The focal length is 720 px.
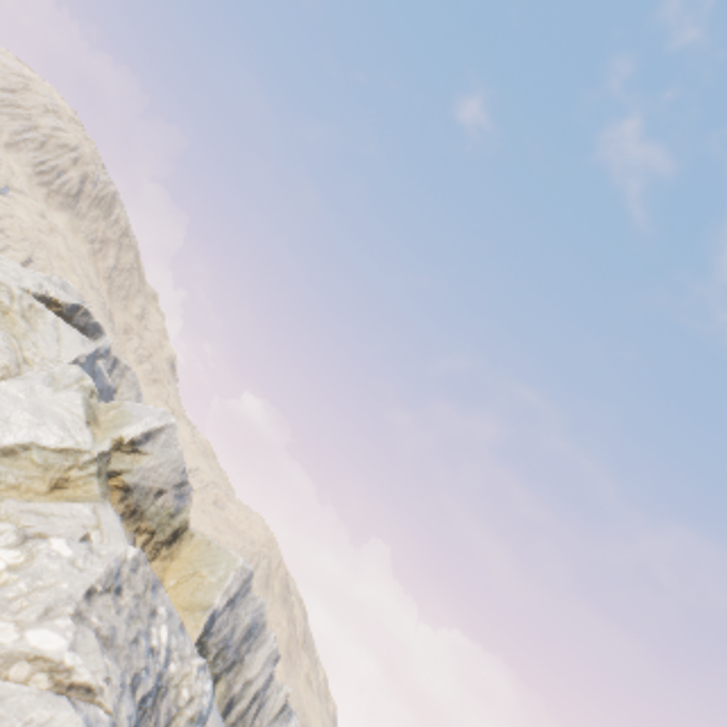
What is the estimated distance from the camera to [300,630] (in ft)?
269

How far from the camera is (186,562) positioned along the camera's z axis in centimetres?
2847

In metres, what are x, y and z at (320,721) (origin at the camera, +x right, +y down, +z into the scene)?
(-4.67, 34.79, 74.80)

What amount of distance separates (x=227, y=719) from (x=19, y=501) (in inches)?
473

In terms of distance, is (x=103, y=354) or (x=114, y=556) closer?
(x=114, y=556)

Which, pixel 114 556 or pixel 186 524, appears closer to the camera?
pixel 114 556

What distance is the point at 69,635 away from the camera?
48.5 feet

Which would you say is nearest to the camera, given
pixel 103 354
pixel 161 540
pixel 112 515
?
pixel 112 515

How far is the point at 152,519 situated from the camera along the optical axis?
2761cm

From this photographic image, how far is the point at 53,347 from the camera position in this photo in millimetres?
33307

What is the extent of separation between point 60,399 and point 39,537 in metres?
9.68

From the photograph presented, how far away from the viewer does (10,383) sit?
1020 inches

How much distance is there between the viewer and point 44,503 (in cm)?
2279

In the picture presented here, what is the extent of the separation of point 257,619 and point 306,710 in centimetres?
4890

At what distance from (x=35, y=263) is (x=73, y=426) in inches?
1924

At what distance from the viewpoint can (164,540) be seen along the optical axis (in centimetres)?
2823

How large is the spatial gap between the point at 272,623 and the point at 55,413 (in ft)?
177

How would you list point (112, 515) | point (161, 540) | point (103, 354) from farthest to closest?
point (103, 354)
point (161, 540)
point (112, 515)

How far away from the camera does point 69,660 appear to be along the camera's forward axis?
14.5 metres

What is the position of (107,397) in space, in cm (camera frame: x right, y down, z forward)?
(-1465, 176, 4068)

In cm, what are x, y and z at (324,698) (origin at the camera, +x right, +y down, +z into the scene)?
(-467, 3608, 8265)

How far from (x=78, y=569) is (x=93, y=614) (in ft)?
3.87
